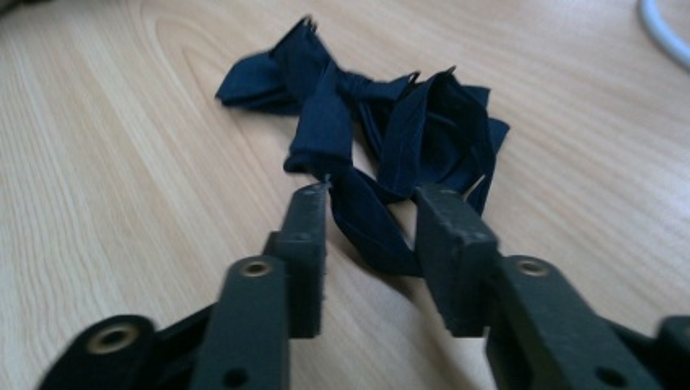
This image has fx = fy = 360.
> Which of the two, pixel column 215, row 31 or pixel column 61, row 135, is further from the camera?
pixel column 215, row 31
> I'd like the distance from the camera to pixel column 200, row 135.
5.9 inches
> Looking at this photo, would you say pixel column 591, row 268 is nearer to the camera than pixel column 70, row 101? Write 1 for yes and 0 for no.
1
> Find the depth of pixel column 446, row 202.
3.3 inches
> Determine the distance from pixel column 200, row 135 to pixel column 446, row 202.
4.4 inches
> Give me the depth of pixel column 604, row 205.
4.5 inches
